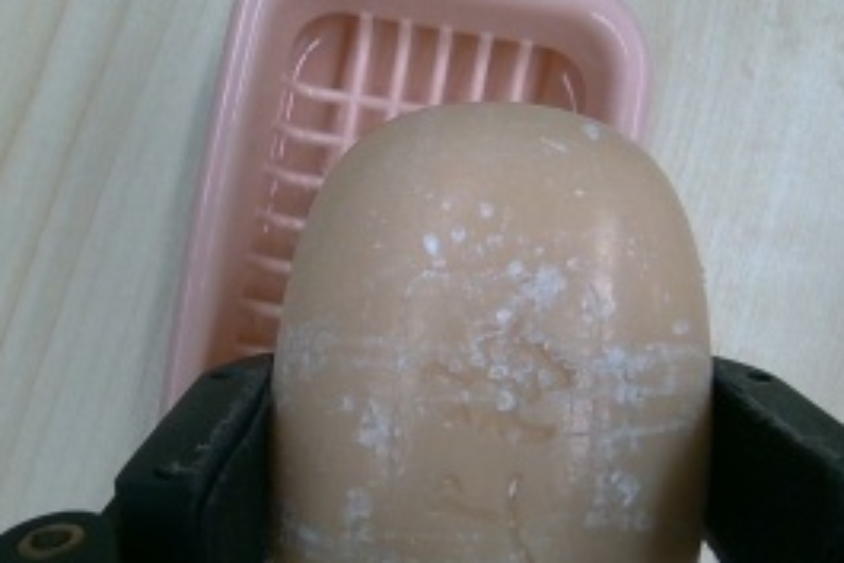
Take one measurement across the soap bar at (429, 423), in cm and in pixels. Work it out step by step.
Actual size: about 5.2 cm
Opposite edges: (275, 423), (708, 423)
Size in pixels = 708 - 275 = 433 px
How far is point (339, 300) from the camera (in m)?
0.078
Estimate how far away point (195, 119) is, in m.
0.167
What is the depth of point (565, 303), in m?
0.074
